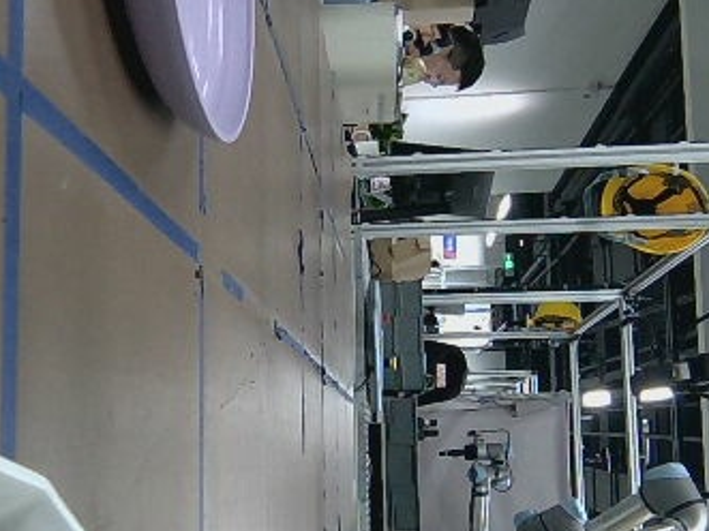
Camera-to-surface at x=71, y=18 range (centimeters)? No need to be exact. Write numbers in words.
Thirty-one centimetres
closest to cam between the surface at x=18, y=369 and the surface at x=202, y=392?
The surface at x=18, y=369
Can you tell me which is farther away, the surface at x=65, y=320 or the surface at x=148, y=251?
The surface at x=148, y=251
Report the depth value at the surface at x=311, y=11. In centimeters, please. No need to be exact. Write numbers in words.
One hundred twenty-one centimetres
